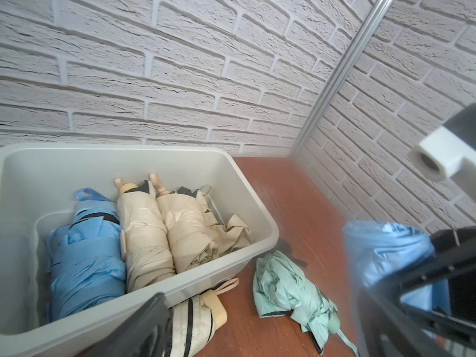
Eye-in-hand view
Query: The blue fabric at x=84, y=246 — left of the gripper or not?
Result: yep
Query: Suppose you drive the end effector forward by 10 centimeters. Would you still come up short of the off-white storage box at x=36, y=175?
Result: yep
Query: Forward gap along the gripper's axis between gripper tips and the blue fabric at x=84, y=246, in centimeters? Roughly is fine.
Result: roughly 12 centimeters
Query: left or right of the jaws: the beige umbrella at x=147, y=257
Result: left
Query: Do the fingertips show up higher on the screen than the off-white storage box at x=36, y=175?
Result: nope
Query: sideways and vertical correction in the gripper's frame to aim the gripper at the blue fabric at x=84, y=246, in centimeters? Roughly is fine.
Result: left 22 centimeters and down 8 centimeters
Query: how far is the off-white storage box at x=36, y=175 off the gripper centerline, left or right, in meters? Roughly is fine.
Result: left 0.28 meters
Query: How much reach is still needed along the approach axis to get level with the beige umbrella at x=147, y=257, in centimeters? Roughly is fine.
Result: roughly 12 centimeters
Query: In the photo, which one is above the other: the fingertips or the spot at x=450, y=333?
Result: the fingertips
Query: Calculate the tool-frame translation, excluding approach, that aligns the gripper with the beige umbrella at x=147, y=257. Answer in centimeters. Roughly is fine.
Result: left 15 centimeters and down 10 centimeters
